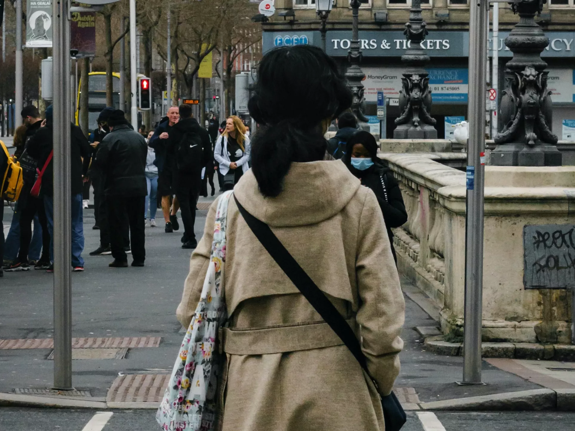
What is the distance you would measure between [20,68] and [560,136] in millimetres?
25522

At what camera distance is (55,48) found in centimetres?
730

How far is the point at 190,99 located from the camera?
59396 millimetres

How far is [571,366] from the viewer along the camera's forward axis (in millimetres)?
8554

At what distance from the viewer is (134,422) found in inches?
263

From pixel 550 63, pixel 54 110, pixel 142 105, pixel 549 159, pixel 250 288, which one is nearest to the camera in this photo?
pixel 250 288

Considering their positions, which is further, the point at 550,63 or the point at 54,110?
the point at 550,63

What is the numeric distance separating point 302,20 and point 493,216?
1513 inches

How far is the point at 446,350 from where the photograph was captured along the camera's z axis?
8853mm

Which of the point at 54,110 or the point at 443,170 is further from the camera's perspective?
the point at 443,170

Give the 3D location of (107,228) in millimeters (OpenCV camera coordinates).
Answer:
(-2478, 175, 16177)

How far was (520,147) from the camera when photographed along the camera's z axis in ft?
33.0

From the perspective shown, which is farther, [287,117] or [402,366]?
[402,366]

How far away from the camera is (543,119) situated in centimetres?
1029

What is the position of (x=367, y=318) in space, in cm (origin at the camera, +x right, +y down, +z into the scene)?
(22, 28, 326)

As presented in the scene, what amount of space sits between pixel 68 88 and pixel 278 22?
3911 centimetres

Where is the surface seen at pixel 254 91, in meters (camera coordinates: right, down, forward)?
(-0.10, -0.36, 3.44)

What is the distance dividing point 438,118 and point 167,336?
3821 cm

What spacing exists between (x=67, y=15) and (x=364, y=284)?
14.9ft

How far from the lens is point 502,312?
8.93 meters

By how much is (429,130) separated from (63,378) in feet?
42.0

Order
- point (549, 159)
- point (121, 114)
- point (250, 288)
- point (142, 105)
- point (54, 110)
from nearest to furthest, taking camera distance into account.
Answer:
point (250, 288)
point (54, 110)
point (549, 159)
point (121, 114)
point (142, 105)

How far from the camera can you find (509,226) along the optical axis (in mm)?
8857
